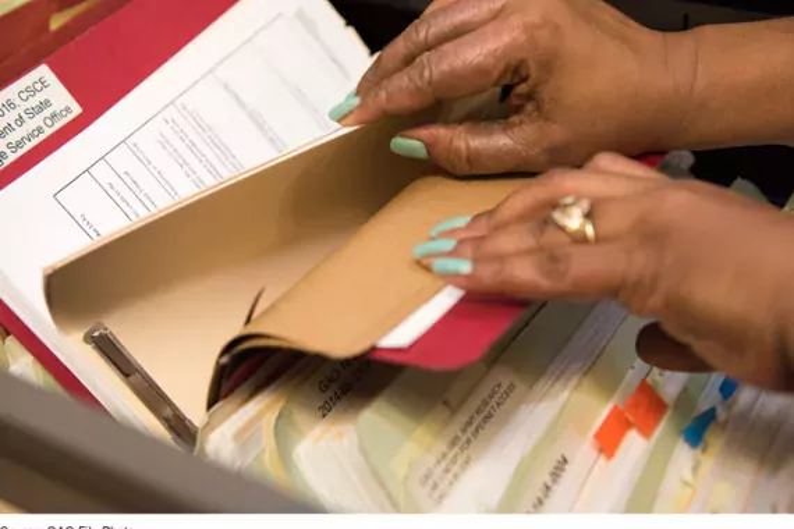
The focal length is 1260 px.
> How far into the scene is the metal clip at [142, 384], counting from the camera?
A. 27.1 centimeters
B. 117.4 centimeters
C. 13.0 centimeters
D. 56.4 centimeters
D
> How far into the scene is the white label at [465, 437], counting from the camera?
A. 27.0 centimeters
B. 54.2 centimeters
B
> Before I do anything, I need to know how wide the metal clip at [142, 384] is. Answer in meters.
0.010 meters
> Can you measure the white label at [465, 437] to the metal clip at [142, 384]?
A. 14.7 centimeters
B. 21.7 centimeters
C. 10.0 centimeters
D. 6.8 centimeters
A
